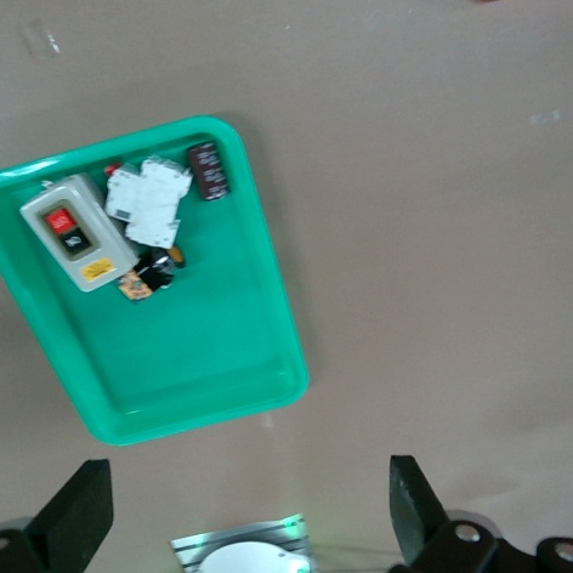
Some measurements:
**Question:** How wide must the gripper open to fit around the green tray? Roughly is fine. Don't use digits.
**Answer:** Twenty-six centimetres.

